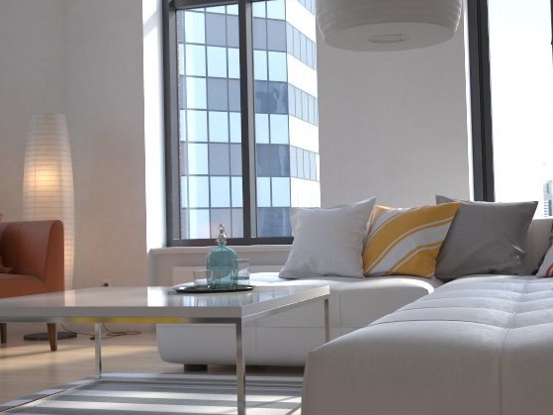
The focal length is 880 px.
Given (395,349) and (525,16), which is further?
(525,16)

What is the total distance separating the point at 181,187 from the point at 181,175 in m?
0.09

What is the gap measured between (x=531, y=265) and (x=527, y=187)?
5.06ft

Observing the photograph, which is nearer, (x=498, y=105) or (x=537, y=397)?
(x=537, y=397)

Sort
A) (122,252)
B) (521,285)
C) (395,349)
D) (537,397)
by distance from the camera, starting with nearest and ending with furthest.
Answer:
(537,397) < (395,349) < (521,285) < (122,252)

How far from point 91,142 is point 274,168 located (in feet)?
4.50

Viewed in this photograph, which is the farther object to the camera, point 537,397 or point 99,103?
point 99,103

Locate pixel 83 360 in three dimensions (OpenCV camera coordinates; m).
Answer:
(-1.07, 0.85, 4.88)

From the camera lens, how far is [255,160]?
260 inches

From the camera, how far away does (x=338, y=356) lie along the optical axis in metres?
1.85

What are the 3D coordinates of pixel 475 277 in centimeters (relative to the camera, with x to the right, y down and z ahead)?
(93, 33, 409)

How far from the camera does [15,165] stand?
21.0ft

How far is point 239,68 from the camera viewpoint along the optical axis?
21.4 feet

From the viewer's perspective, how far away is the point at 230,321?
104 inches

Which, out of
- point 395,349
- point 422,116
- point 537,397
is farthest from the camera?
point 422,116

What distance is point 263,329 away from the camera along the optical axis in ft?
13.6

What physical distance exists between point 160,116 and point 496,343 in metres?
5.09

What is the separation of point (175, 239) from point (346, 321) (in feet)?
9.54

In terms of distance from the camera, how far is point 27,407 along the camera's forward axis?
3405 mm

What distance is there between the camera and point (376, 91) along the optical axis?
588 cm

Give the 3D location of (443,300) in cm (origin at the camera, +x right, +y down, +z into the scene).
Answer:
(54, 30, 281)

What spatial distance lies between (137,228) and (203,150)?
2.72 feet

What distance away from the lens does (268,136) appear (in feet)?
21.6
